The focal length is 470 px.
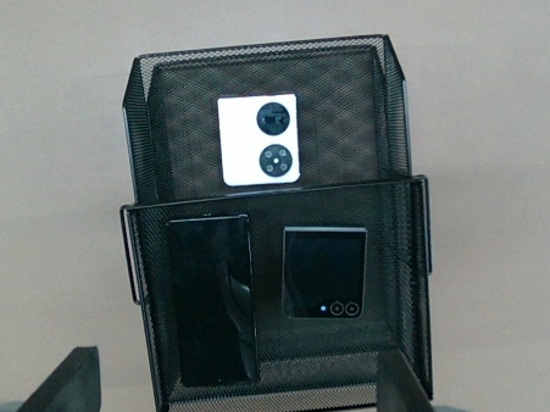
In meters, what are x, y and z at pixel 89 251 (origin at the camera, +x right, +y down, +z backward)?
(-0.216, 0.053, -0.549)

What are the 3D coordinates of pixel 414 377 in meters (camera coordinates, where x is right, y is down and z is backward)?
(0.038, 0.046, -0.129)

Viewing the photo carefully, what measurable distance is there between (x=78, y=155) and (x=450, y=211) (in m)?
0.433

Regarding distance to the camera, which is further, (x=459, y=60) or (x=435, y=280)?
(x=435, y=280)

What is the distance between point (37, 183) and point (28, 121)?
0.071 meters

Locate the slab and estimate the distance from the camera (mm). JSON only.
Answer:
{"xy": [211, 300], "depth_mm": 420}

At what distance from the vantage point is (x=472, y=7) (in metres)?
0.515

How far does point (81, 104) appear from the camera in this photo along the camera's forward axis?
52.1 centimetres

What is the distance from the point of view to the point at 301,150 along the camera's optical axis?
536 mm

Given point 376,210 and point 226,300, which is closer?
point 226,300

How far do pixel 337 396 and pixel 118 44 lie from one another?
0.427m

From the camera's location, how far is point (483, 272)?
56.6 centimetres

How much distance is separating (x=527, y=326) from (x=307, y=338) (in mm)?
270

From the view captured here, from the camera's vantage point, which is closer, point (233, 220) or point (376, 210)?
point (233, 220)

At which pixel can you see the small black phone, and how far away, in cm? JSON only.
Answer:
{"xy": [326, 273], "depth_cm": 41.7}

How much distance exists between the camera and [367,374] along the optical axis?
459 millimetres

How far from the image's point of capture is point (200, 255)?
16.28 inches

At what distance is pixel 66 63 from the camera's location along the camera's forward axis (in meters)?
0.513

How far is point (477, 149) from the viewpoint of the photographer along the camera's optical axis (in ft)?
1.776

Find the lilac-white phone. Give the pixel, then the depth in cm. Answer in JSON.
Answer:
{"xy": [260, 142], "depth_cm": 45.2}
